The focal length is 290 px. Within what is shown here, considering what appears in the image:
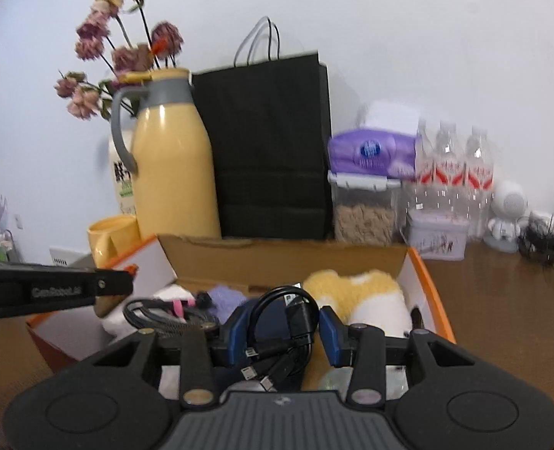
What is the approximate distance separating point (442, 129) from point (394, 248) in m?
0.316

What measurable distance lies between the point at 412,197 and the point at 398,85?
0.219 metres

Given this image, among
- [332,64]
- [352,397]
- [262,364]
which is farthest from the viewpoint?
[332,64]

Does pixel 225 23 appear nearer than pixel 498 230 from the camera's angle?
No

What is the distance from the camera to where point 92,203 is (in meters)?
0.814

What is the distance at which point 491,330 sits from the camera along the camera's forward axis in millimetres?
233

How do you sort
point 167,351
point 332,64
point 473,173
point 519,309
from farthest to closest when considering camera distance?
point 332,64 → point 473,173 → point 519,309 → point 167,351

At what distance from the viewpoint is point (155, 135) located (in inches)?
14.64

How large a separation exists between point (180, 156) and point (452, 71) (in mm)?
512

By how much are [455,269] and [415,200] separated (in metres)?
0.154

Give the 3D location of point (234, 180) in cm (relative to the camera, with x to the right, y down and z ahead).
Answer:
(-7.8, -8.2, 51.3)

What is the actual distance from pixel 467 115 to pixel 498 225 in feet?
0.732

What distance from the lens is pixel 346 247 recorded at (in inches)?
12.04

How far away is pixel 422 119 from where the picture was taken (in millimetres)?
464

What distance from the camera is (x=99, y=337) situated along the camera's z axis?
0.235m

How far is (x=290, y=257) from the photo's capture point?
327 mm

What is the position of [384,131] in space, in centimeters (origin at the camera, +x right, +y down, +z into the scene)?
(16.0, -14.2, 39.0)

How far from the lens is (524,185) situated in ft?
1.389

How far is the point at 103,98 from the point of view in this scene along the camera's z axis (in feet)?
1.542

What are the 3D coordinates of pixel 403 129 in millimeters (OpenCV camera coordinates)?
(199, -156, 405)

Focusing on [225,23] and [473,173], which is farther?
[225,23]

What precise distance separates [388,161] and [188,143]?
0.290 meters

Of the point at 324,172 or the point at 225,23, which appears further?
the point at 225,23
